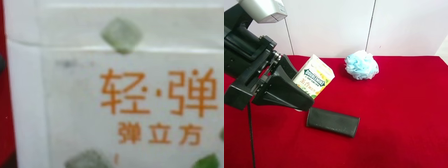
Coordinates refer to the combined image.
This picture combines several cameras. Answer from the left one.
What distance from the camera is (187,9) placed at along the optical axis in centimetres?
6.7

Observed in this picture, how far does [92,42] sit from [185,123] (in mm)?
18

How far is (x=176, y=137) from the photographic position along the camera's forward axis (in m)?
0.073

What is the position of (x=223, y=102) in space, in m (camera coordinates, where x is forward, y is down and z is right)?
(0.072, 0.003, 0.016)

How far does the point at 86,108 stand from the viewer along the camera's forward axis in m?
0.074

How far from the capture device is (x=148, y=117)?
73 mm

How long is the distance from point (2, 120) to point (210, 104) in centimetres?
32.8

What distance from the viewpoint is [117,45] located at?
7.0cm

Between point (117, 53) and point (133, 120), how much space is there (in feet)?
0.033

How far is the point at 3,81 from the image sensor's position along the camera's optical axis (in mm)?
396

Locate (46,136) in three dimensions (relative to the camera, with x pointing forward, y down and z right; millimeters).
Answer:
(76, 8, -10)

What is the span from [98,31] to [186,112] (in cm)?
1.7

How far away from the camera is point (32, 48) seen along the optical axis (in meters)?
0.072

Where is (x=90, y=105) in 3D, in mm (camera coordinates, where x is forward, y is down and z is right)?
(73, 3, -3)

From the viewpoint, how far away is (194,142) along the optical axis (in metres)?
0.074

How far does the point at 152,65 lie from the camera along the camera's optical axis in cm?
7.0
